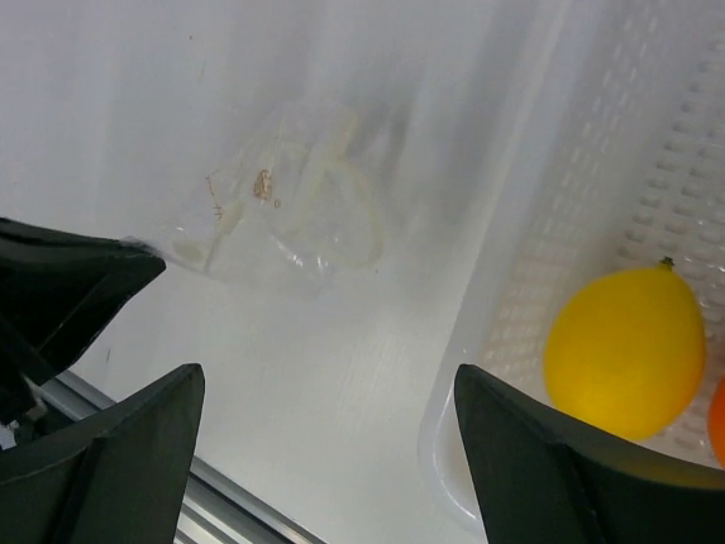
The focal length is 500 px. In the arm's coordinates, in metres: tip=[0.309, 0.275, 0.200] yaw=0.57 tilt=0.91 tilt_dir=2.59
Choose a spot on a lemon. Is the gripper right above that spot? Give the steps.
Lemon: at (624, 351)
Spot straight below the gripper: (477, 318)
Offset right in the picture ≈ 0.080 m
Offset up in the picture ≈ -0.006 m
Picture right, in the arm's axes = (cos(yaw), sin(yaw)) = (cos(0.57), sin(0.57)) = (0.842, 0.540)
Picture up, in the arm's axes = (-sin(yaw), cos(yaw)) = (-0.540, 0.842)
Move = offset right × picture right + offset up × picture up = 0.080 × (0.842, 0.540) + (-0.006) × (-0.540, 0.842) = (0.071, 0.038) m
New position = tip + move = (0.309, 0.275) + (0.071, 0.038) = (0.380, 0.313) m
Distance to move = √(0.071² + 0.038²) = 0.081 m
Lined up (within 0.02 m)? 0.081 ≥ 0.02, so no
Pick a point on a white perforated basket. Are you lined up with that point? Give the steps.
White perforated basket: at (619, 180)
Spot straight below the gripper: (477, 318)
Offset right in the picture ≈ 0.076 m
Offset up in the picture ≈ 0.078 m
Picture right, in the arm's axes = (cos(yaw), sin(yaw)) = (cos(0.57), sin(0.57)) = (0.842, 0.540)
Picture up, in the arm's axes = (-sin(yaw), cos(yaw)) = (-0.540, 0.842)
Move = offset right × picture right + offset up × picture up = 0.076 × (0.842, 0.540) + 0.078 × (-0.540, 0.842) = (0.022, 0.107) m
New position = tip + move = (0.309, 0.275) + (0.022, 0.107) = (0.331, 0.382) m
Distance to move = √(0.022² + 0.107²) = 0.109 m
Lined up (within 0.02 m)? 0.109 ≥ 0.02, so no
